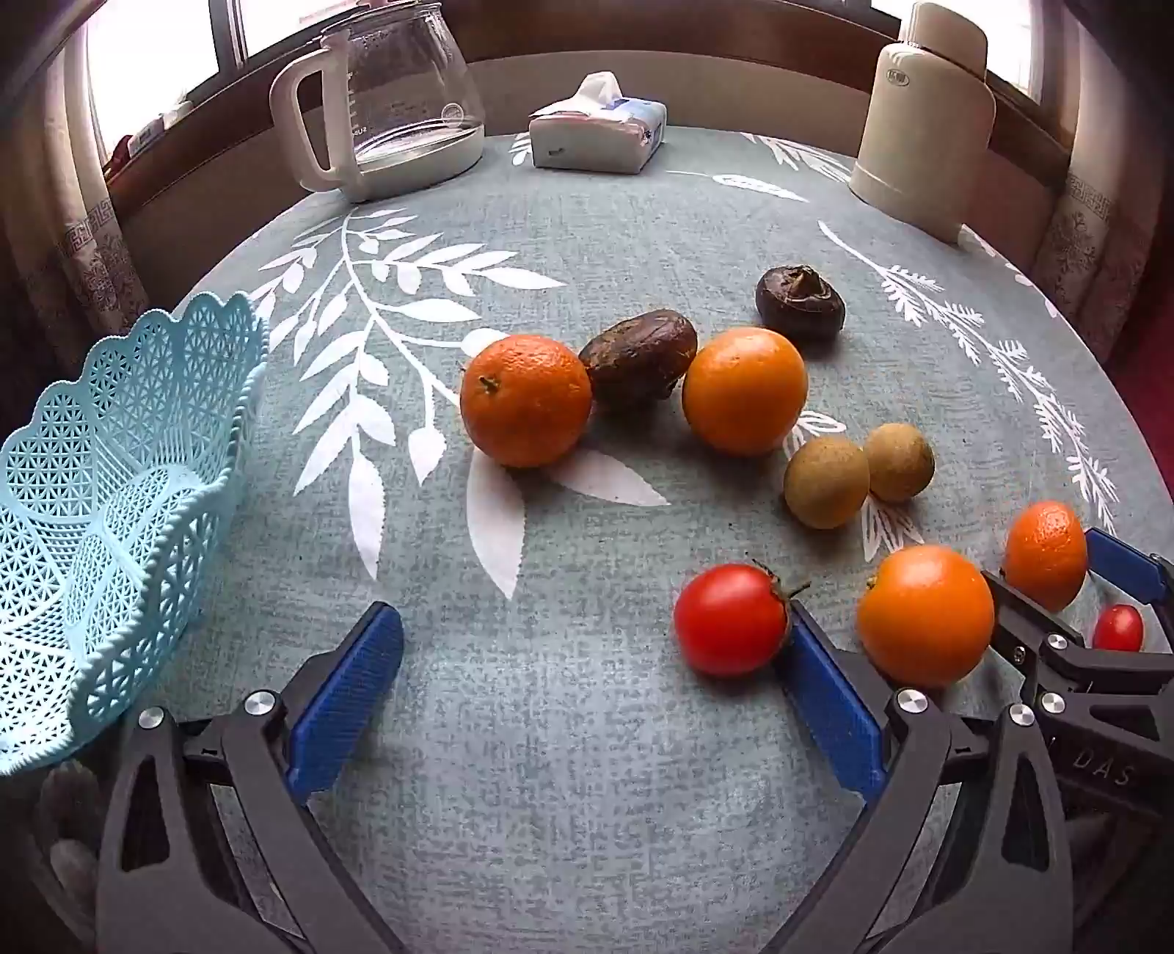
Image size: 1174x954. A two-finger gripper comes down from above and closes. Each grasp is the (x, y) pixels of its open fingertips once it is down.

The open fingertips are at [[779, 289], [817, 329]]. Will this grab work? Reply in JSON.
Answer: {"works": false, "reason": "too_narrow"}

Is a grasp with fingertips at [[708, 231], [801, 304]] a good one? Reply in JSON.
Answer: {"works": false, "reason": "finger_hits_object"}

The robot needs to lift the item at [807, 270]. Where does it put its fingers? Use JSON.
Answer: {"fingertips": [[751, 265], [851, 363]]}

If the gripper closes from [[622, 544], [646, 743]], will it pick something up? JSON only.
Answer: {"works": false, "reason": "misses"}

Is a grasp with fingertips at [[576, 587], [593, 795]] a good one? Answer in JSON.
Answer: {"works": false, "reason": "misses"}

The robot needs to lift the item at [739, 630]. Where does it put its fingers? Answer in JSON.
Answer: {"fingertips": [[648, 567], [799, 689]]}

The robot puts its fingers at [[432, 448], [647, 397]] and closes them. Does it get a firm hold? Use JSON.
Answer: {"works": false, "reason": "blocked"}

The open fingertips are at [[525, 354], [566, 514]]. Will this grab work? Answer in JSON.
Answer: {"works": true}

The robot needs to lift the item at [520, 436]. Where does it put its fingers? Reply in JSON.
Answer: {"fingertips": [[454, 423], [605, 444]]}

